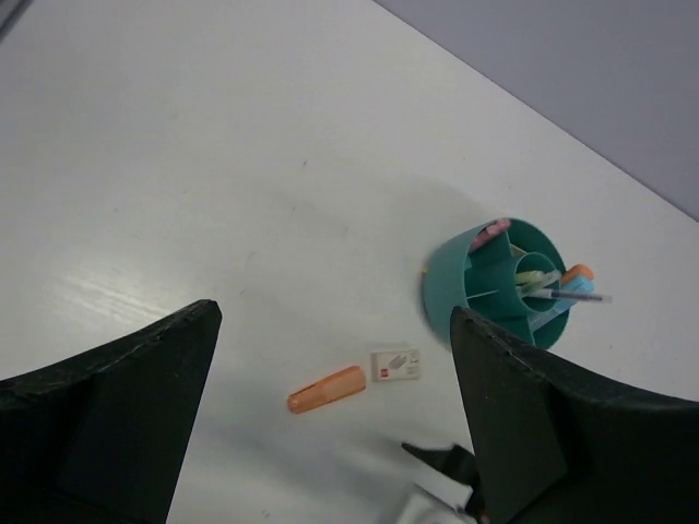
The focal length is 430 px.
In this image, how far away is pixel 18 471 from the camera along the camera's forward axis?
0.205 feet

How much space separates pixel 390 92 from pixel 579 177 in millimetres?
334

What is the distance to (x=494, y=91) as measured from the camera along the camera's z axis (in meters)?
0.620

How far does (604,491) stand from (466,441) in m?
0.478

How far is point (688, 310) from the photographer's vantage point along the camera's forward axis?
706mm

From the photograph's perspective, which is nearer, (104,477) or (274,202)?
(104,477)

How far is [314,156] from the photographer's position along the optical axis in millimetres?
488

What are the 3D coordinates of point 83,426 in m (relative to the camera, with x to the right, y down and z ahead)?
(-0.048, 0.029, 0.076)

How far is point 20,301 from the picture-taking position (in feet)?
1.172

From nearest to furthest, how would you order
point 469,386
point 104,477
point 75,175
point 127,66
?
point 104,477 < point 469,386 < point 75,175 < point 127,66

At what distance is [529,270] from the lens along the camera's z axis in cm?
45.0

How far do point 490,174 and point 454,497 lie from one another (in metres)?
0.409

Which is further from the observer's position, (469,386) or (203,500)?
(203,500)

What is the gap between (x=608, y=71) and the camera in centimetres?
55.1

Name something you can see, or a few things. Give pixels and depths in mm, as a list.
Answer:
- teal organizer [508,284]: 421 mm

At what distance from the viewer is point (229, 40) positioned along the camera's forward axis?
47.3cm

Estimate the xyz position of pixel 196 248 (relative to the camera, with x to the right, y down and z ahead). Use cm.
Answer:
(-15.1, -1.7, 42.0)

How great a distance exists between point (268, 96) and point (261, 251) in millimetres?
179
